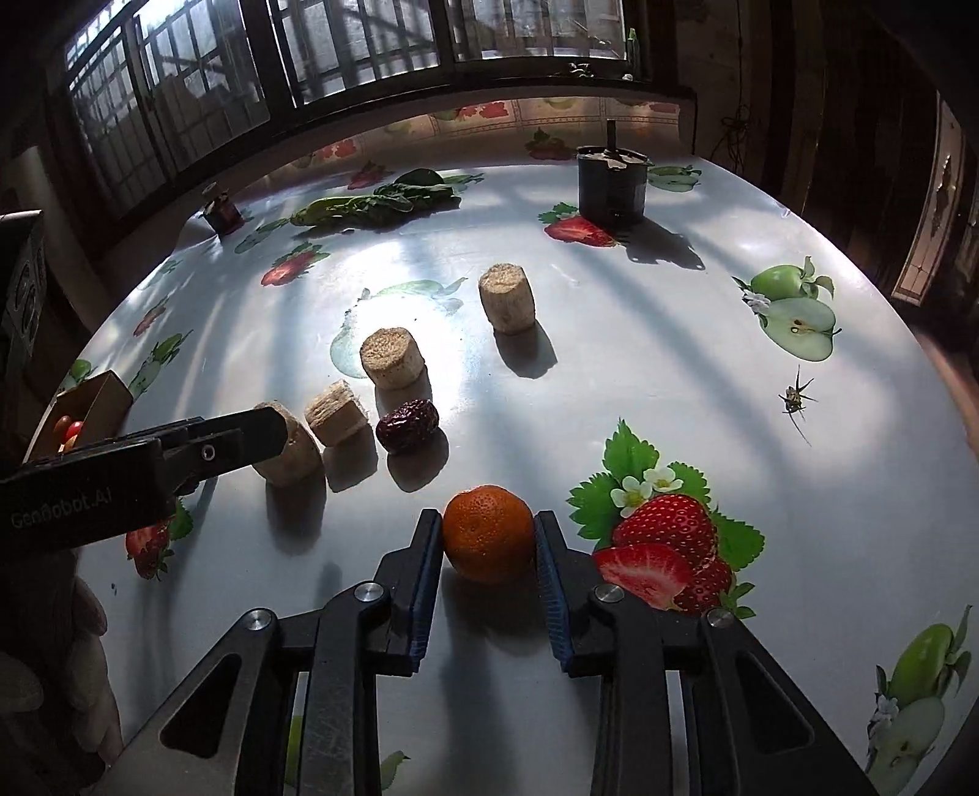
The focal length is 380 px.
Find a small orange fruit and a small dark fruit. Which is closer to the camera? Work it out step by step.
Small orange fruit: pixel (487, 526), depth ~ 10.5 cm
Small dark fruit: pixel (409, 427), depth ~ 14.8 cm
Comparison: 10.5 < 14.8
Closer to the camera: small orange fruit
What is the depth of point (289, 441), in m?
0.140
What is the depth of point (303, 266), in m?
0.289
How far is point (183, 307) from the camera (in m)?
0.311
